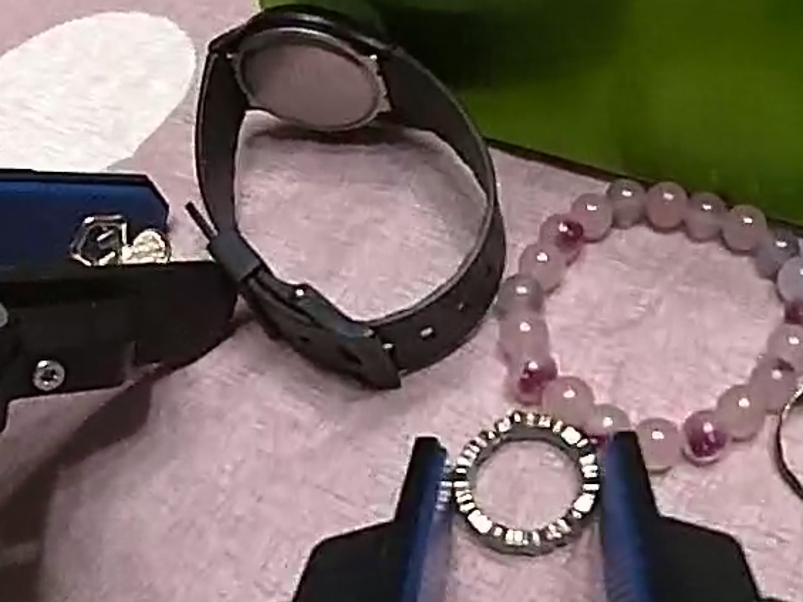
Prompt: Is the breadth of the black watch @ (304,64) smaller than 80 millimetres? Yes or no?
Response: yes

